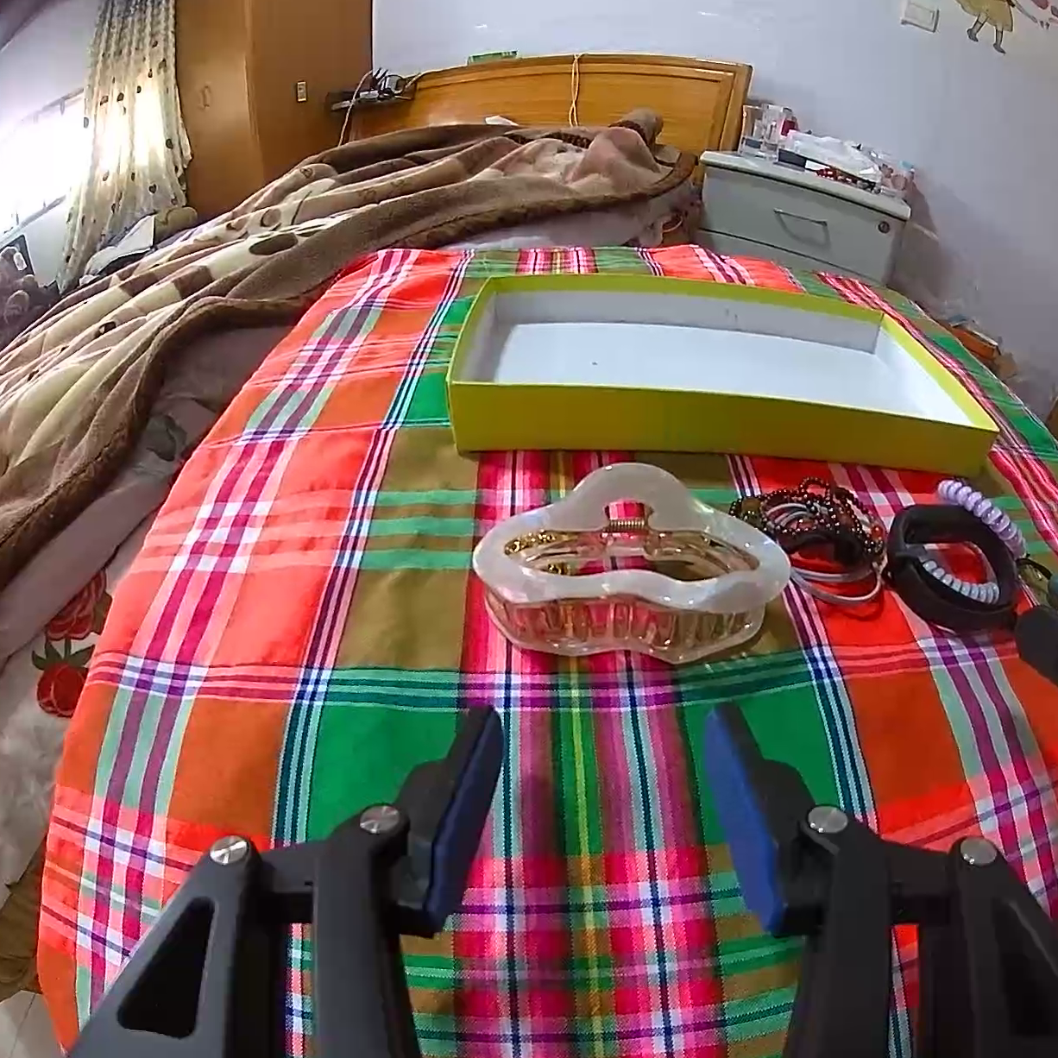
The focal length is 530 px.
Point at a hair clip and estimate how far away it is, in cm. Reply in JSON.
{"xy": [630, 569], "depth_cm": 15.9}
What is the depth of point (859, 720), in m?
0.149
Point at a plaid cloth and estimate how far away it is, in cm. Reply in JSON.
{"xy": [262, 607], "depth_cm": 16.4}
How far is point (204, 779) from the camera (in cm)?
12.0
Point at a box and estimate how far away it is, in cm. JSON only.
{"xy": [721, 422], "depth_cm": 21.9}
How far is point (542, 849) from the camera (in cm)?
12.5
